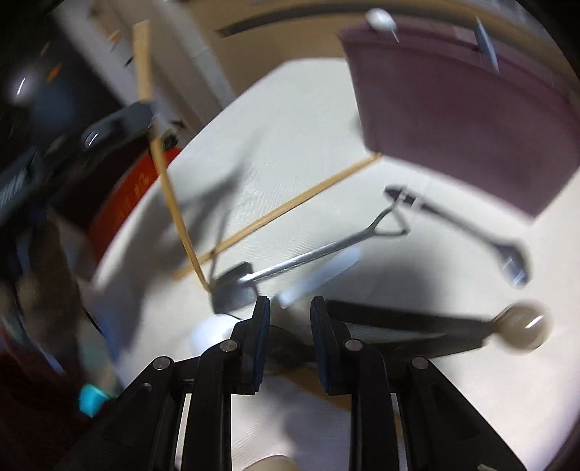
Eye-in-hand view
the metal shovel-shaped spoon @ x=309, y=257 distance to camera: 0.135 m
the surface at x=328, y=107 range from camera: 0.198 m
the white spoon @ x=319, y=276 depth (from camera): 0.128 m
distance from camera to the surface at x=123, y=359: 0.145 m
